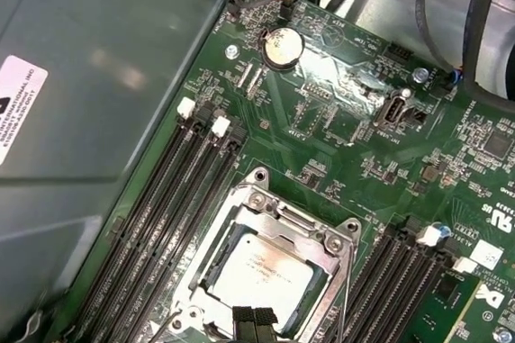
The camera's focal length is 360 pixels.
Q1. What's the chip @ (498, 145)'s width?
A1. 1.2 centimeters

